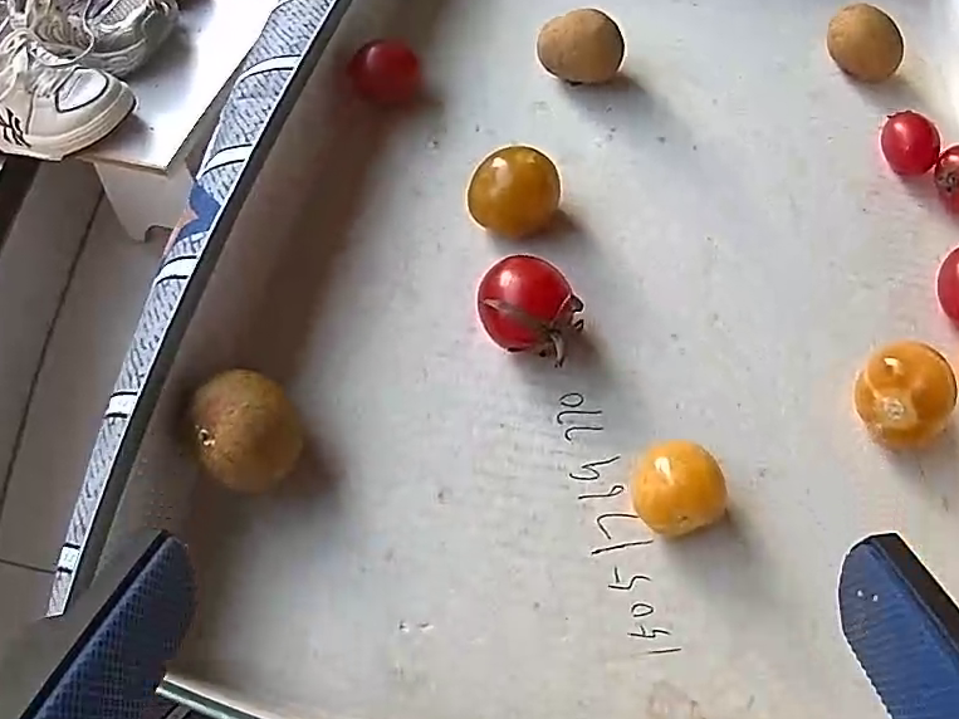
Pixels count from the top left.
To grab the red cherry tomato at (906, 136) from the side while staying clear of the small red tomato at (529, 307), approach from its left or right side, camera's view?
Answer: Right
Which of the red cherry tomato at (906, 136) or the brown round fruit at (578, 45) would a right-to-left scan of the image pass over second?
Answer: The brown round fruit
